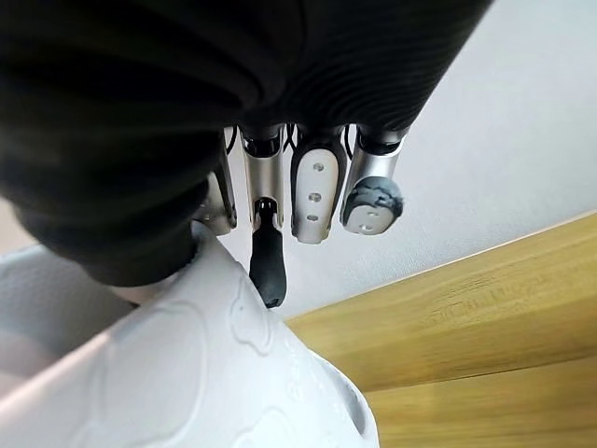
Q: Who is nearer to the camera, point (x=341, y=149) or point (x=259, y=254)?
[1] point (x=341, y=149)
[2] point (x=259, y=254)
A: [1]
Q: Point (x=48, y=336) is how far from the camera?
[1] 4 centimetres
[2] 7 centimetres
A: [2]
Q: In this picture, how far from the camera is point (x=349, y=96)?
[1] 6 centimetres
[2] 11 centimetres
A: [1]
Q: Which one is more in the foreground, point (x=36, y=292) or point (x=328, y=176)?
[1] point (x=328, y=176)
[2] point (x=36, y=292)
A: [2]
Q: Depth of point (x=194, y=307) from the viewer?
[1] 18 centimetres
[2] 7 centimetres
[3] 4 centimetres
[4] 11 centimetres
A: [2]
